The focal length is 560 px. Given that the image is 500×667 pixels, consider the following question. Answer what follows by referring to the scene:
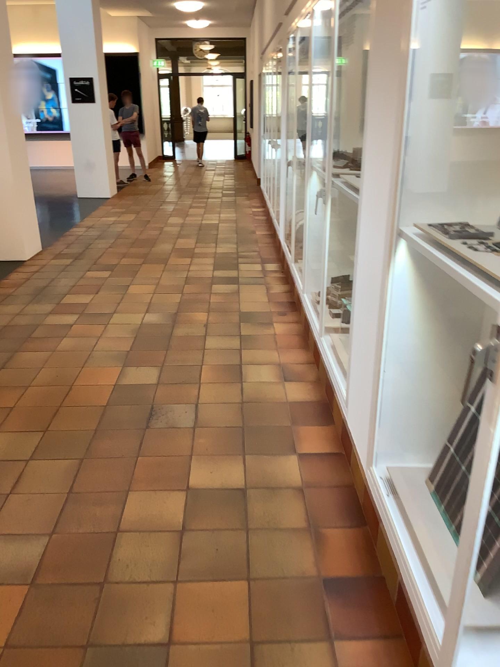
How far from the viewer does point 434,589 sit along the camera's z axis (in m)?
1.66

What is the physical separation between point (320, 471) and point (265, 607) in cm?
79

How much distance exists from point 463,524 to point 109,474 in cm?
167

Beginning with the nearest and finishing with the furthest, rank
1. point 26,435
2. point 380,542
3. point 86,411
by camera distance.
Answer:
1. point 380,542
2. point 26,435
3. point 86,411

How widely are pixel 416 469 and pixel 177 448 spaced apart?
44.8 inches

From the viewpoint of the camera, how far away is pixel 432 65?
1751 mm

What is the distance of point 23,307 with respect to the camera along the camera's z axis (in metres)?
4.49

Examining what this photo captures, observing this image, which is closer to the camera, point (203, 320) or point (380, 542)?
point (380, 542)

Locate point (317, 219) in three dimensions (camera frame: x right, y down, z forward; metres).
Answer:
(0.53, -0.83, 4.30)

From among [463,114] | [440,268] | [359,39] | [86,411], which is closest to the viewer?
[440,268]

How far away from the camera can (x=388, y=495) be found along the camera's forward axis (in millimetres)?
2064

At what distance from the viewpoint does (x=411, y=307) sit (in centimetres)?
207

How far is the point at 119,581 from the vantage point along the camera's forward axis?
1943 mm

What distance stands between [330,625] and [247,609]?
0.89ft

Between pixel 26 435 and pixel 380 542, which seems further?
pixel 26 435

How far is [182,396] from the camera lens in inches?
126

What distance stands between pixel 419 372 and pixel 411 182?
0.71 meters

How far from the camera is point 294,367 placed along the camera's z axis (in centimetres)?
355

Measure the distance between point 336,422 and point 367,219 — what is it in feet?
4.20

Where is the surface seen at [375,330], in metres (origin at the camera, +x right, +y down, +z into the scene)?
(0.47, 0.02, 2.07)

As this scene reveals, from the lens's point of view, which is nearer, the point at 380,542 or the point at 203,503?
the point at 380,542

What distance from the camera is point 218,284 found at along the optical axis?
4.97 metres

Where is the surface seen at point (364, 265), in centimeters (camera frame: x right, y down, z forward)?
(43, -22, 206)
